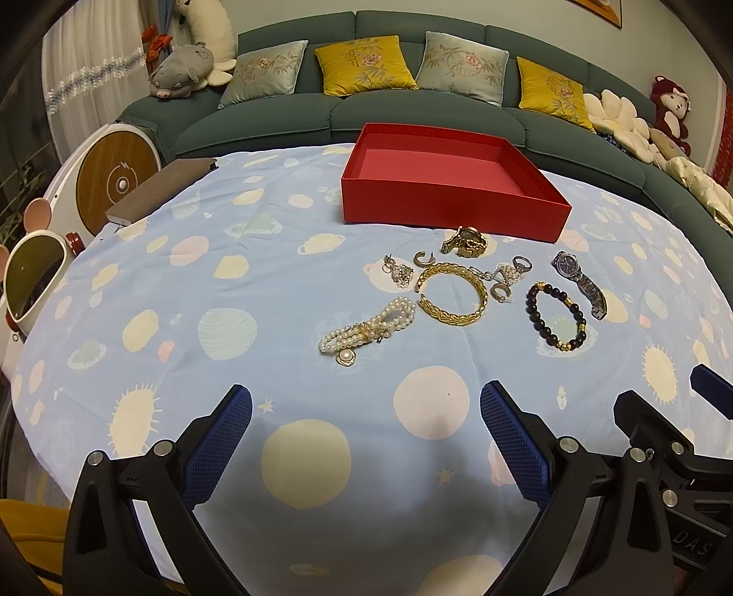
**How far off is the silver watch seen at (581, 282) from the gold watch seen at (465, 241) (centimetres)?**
about 12.8 cm

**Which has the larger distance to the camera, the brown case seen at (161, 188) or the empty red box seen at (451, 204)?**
the brown case

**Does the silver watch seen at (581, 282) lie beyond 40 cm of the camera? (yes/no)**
no

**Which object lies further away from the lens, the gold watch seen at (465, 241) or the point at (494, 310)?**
the gold watch seen at (465, 241)

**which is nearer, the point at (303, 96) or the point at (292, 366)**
the point at (292, 366)

